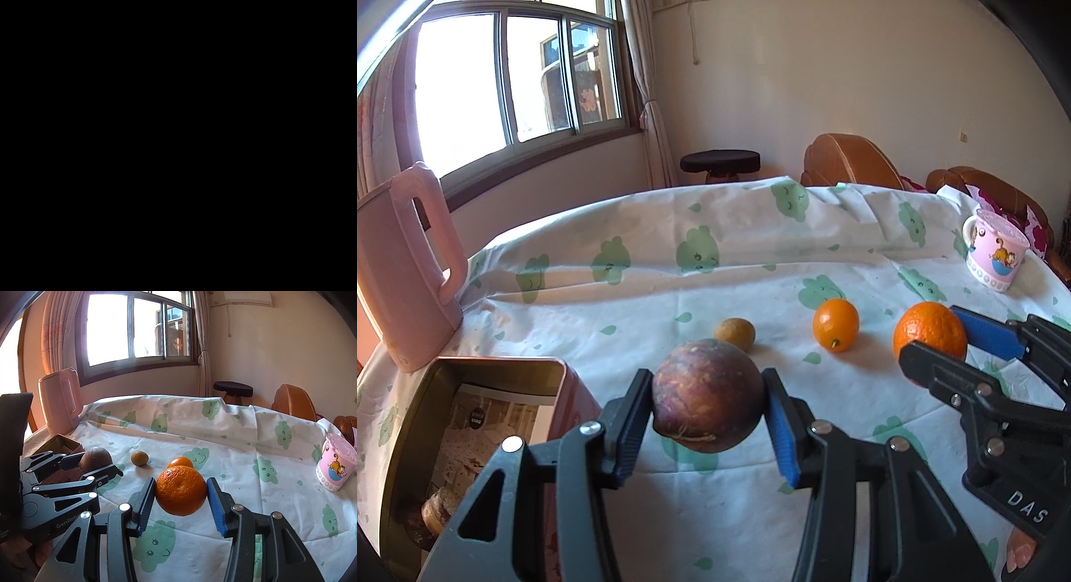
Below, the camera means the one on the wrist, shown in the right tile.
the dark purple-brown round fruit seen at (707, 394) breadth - 0.043 meters
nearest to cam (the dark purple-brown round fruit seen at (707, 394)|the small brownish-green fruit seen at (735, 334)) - The dark purple-brown round fruit
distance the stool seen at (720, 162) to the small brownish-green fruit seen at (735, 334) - 1.822 meters
